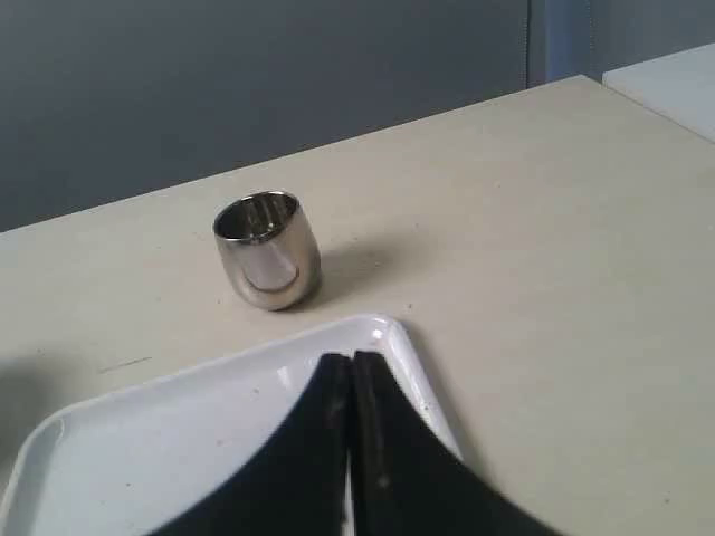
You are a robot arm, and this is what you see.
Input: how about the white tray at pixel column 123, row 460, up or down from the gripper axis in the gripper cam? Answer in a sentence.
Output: Move down in the image.
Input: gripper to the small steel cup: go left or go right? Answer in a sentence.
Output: That's left.
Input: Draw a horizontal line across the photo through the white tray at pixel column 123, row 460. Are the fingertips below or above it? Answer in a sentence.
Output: The fingertips appear above the white tray at pixel column 123, row 460 in the photo.
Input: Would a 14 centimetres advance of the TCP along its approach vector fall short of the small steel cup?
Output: Yes.
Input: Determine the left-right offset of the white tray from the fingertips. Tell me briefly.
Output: Around 14.0 centimetres to the left.
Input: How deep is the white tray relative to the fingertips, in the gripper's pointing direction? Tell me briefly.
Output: 17.4 centimetres more.
